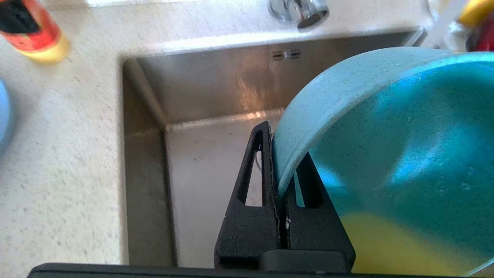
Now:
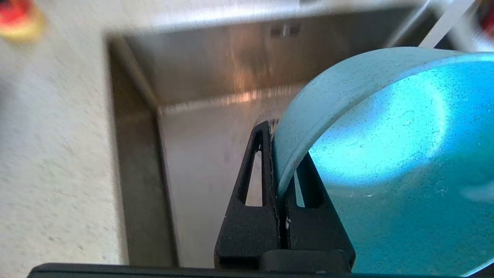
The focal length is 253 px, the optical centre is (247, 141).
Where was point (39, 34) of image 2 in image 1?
[61, 56]
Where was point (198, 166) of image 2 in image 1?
[202, 180]
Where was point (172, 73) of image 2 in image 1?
[180, 92]
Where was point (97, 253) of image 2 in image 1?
[100, 258]
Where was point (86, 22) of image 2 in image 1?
[103, 45]
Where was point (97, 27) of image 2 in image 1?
[113, 50]
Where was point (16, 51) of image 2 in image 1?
[41, 71]
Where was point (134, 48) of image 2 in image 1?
[145, 68]
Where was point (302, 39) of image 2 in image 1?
[303, 61]
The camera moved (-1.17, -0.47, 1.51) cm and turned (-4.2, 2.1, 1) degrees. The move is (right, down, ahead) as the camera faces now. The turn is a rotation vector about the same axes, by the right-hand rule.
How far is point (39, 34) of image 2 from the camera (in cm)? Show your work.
In image 1: (61, 56)
Lens distortion: small
With the camera's turn undone = (61, 56) rotated by (4.2, -2.1, -1) degrees = (39, 36)
Disparity in y = 36 - 34 = 2 px, too small to triangulate
Depth ≈ 28.6 cm
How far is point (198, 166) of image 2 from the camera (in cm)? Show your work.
In image 1: (202, 180)
Lens distortion: small
With the camera's turn undone = (202, 180) rotated by (4.2, -2.1, -1) degrees = (193, 162)
Disparity in x = 193 - 198 = -5 px, too small to triangulate
Depth ≈ 47.5 cm
